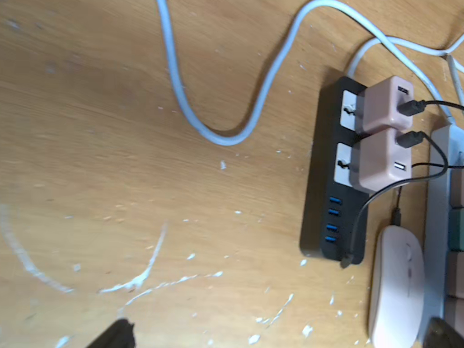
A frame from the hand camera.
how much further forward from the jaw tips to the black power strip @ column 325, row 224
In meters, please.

About 0.142 m.

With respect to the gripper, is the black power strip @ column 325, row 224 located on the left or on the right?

Going by the photo, right.

